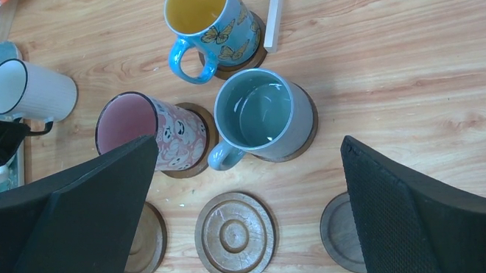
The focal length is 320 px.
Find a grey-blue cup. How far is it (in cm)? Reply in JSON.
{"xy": [263, 107], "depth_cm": 42.2}
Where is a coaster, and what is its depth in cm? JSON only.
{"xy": [236, 230], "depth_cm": 40.8}
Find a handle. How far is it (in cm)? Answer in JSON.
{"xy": [224, 157], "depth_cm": 35.3}
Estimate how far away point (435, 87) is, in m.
0.374
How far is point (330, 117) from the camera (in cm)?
40.6
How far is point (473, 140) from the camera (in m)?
0.349
